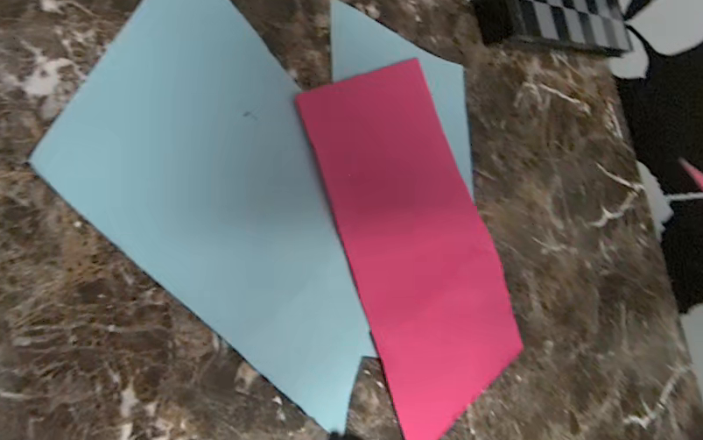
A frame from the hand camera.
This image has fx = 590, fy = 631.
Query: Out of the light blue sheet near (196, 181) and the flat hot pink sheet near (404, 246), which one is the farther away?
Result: the flat hot pink sheet
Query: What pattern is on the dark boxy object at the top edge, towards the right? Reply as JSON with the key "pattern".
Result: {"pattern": "checkered"}
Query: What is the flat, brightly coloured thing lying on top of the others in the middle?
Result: a pink sheet
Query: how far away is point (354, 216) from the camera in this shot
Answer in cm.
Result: 37.2 centimetres
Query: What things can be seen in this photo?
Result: light blue and pink sheets, a boxy patterned object, a brown stone-look surface
